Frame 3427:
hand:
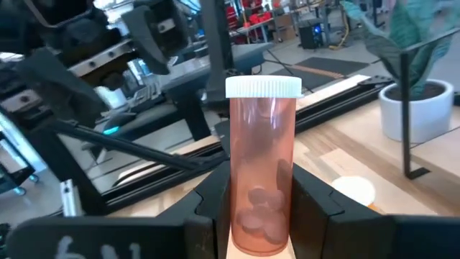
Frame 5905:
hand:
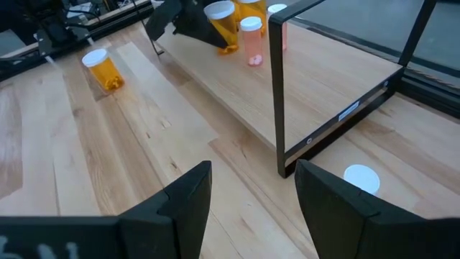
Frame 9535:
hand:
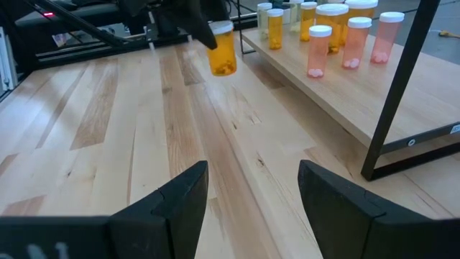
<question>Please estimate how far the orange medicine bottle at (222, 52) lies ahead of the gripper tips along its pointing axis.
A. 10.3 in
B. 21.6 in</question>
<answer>A.</answer>
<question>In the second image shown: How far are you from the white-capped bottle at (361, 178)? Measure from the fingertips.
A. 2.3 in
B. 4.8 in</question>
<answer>B.</answer>
